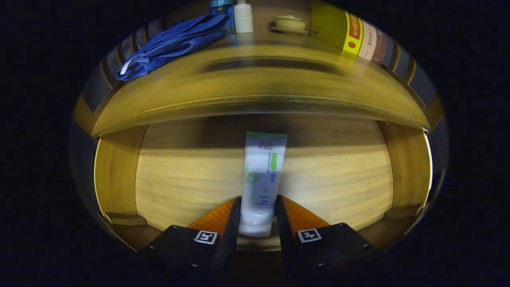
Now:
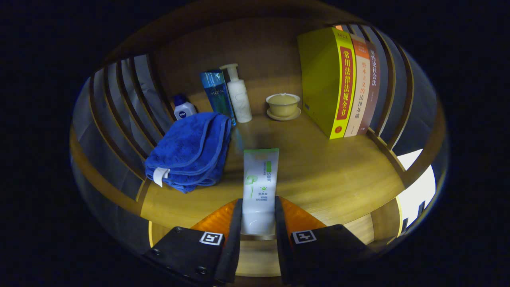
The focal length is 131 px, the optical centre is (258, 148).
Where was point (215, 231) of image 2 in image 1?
on the gripper
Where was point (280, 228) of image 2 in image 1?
on the gripper
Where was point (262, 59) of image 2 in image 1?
out of view
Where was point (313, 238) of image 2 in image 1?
on the gripper
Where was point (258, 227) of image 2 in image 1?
moved
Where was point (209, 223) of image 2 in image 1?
on the gripper
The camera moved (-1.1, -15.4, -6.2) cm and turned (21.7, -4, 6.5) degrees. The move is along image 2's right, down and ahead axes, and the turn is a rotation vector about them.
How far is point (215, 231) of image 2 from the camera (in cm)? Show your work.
Same point in image 1: it moves with the camera, so can't triangulate
Depth: about 7.2 cm
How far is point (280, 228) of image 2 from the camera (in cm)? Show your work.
Same point in image 1: it moves with the camera, so can't triangulate
Depth: about 7.7 cm
